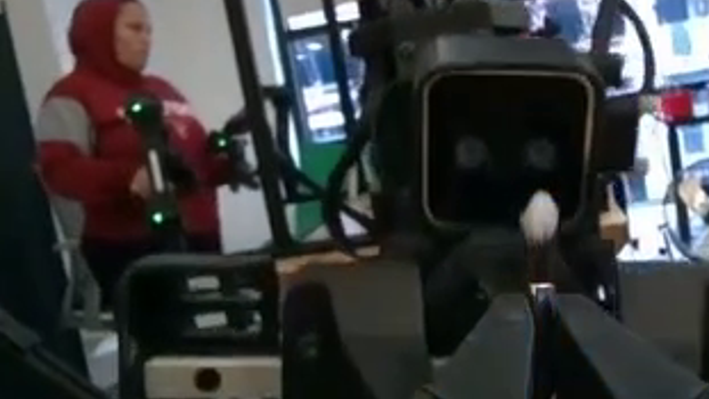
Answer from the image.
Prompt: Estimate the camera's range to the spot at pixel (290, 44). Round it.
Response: It's 427 cm away.

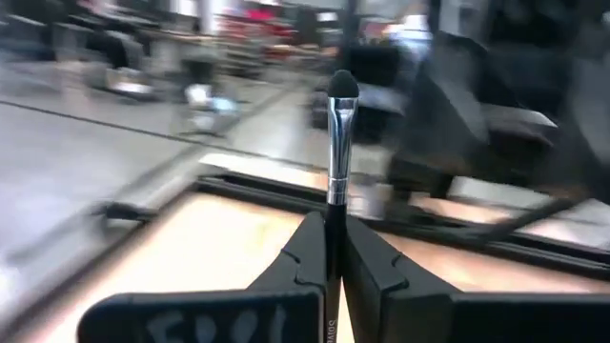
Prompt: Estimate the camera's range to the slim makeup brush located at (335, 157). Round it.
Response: It's 9 cm away.

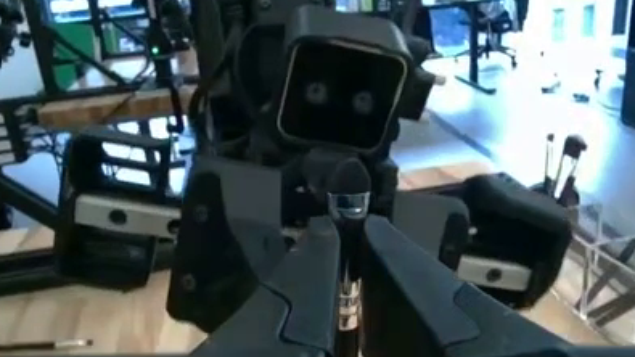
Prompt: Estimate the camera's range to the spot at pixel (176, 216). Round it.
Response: It's 19 cm away.

